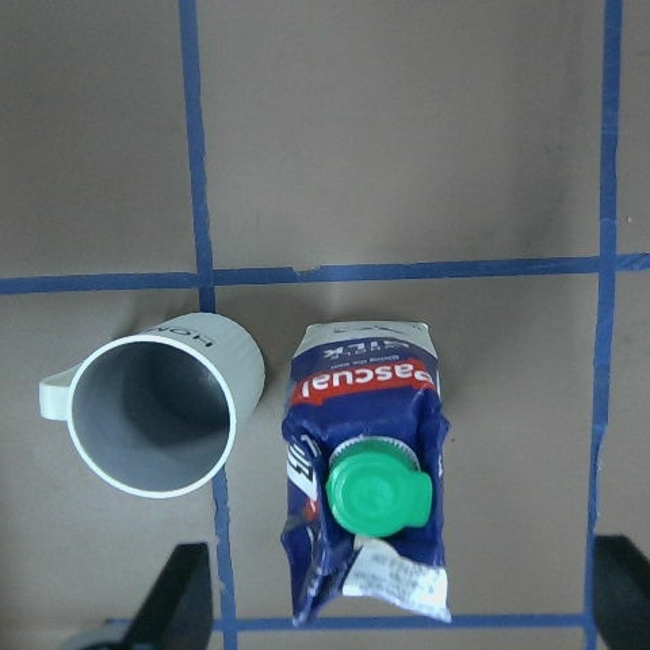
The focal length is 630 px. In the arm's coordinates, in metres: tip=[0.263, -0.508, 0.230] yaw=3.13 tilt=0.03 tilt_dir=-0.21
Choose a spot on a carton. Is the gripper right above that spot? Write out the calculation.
Carton: at (366, 473)
Going straight down, the gripper lands at: (390, 459)
Error right in the picture ≈ -0.009 m
Error up in the picture ≈ -0.005 m
Picture right, in the arm's axes = (cos(yaw), sin(yaw)) = (cos(3.13), sin(3.13)) = (-1.000, 0.012)
Picture up, in the arm's axes = (-sin(yaw), cos(yaw)) = (-0.012, -1.000)
Move = error right × picture right + error up × picture up = -0.009 × (-1.000, 0.012) + (-0.005) × (-0.012, -1.000) = (0.009, 0.005) m
Goal = tip + move = (0.263, -0.508) + (0.009, 0.005) = (0.272, -0.503) m
Distance to move = √(0.009² + 0.005²) = 0.010 m
Lined up (within 0.02 m)? 0.010 < 0.02, so yes
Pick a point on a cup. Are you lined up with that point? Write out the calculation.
Cup: at (152, 413)
Going straight down, the gripper lands at: (390, 459)
Error right in the picture ≈ -0.143 m
Error up in the picture ≈ -0.018 m, ignoring height (the point only appears above the landing spot because of the viewpoint)
Picture right, in the arm's axes = (cos(yaw), sin(yaw)) = (cos(3.13), sin(3.13)) = (-1.000, 0.012)
Picture up, in the arm's axes = (-sin(yaw), cos(yaw)) = (-0.012, -1.000)
Move = error right × picture right + error up × picture up = -0.143 × (-1.000, 0.012) + (-0.018) × (-0.012, -1.000) = (0.143, 0.016) m
Goal = tip + move = (0.263, -0.508) + (0.143, 0.016) = (0.406, -0.492) m
Distance to move = √(0.143² + 0.016²) = 0.144 m
Lined up (within 0.02 m)? 0.144 ≥ 0.02, so no
